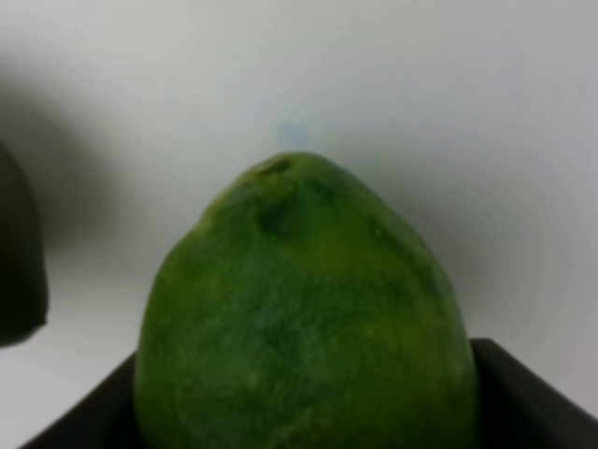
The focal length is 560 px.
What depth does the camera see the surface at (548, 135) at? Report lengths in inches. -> 5.5 in.
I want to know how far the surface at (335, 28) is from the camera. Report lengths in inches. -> 5.1 in.
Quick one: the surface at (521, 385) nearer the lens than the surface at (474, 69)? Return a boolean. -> True
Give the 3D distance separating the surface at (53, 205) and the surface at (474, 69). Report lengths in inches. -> 4.2 in.
